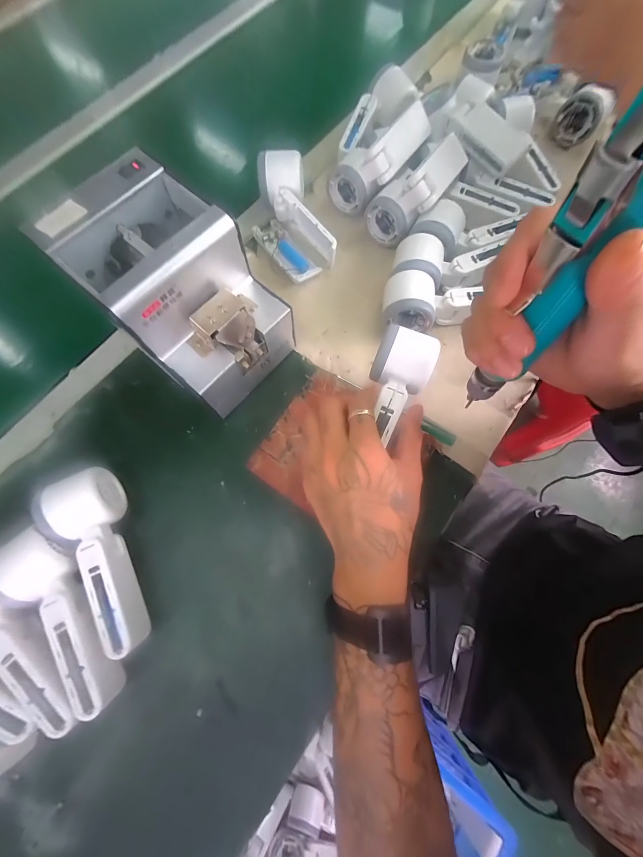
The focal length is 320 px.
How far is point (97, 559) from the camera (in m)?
0.264
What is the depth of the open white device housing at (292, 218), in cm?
40.5
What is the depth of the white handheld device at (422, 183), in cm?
39.9
